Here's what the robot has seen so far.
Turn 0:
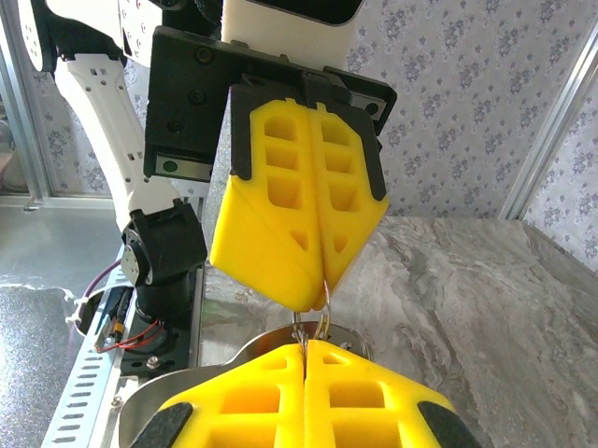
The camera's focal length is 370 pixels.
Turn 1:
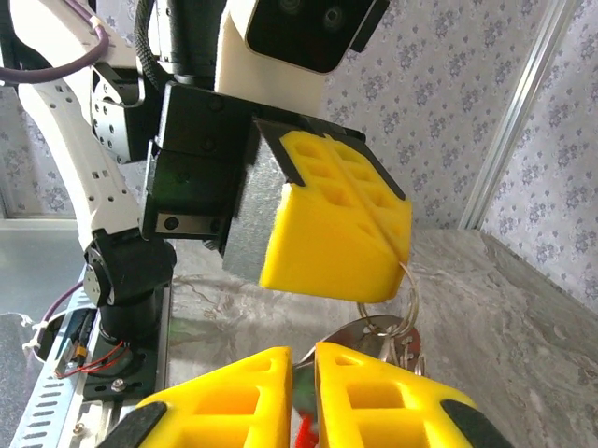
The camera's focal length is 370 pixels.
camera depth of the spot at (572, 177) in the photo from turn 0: 30.0 in
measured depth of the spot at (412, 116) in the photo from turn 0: 28.6 in
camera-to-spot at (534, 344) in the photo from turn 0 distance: 20.0 in
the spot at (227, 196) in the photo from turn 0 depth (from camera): 3.9 in
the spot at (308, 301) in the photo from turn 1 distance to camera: 22.3 in
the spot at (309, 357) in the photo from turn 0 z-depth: 3.2 in
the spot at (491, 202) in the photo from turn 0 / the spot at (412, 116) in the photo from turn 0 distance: 12.9 in
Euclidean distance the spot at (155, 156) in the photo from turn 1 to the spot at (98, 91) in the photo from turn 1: 6.2 in
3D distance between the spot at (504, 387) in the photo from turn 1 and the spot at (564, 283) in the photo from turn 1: 14.7 in
